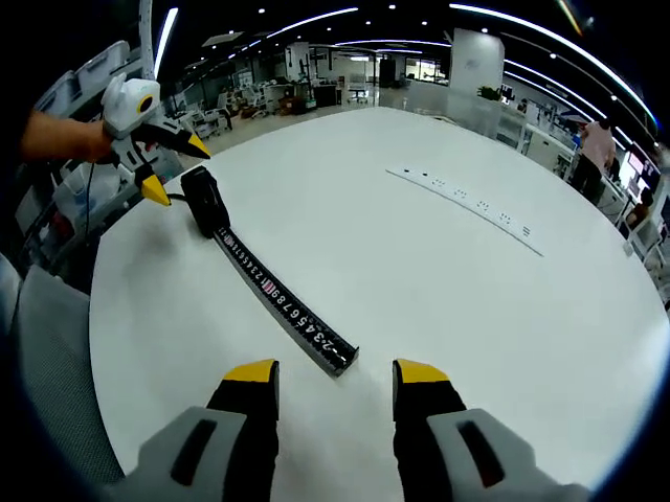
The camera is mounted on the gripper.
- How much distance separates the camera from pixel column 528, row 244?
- I'd say 240 mm.
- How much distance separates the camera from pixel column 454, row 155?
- I'd say 439 mm.
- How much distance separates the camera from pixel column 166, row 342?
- I'd say 165 mm.
